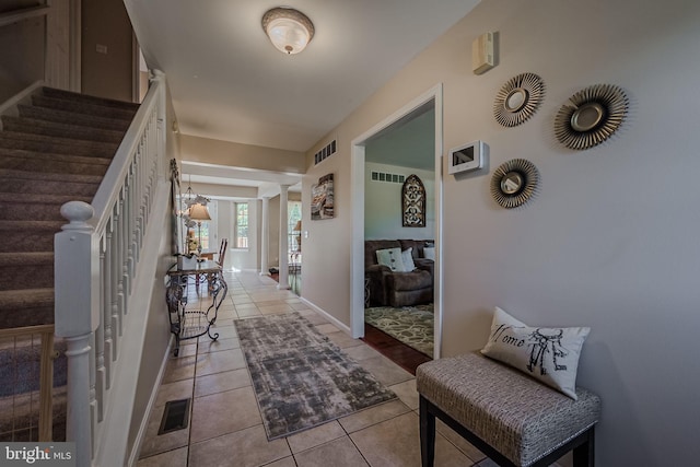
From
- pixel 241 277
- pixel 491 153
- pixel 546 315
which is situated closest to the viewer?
pixel 546 315

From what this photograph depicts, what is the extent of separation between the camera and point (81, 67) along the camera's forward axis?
3.51m

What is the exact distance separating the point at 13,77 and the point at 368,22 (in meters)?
3.25

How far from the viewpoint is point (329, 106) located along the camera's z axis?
303 centimetres

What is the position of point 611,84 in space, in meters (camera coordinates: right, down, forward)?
(1.12, -0.64, 1.13)

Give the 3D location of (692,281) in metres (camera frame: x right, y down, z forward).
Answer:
(1.23, 0.17, 0.95)

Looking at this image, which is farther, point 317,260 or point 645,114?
point 317,260

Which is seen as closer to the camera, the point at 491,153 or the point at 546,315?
the point at 546,315

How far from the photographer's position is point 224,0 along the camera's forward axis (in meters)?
1.65

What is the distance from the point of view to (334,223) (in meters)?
3.59

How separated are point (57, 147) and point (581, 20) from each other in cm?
378

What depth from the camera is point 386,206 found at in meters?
5.46

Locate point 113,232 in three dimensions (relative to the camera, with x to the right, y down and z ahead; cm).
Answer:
(-110, -1, 122)

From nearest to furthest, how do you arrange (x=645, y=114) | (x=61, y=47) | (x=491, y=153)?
(x=645, y=114), (x=491, y=153), (x=61, y=47)

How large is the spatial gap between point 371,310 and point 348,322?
3.47 ft

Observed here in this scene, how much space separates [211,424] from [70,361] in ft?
3.62

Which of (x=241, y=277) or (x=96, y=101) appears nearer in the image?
(x=96, y=101)

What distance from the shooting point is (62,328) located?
2.66 feet

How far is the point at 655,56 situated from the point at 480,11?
102 centimetres

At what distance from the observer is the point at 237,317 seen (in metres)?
3.77

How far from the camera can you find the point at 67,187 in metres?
1.95

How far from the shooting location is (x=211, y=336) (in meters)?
3.03

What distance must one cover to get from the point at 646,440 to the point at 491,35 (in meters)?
2.09
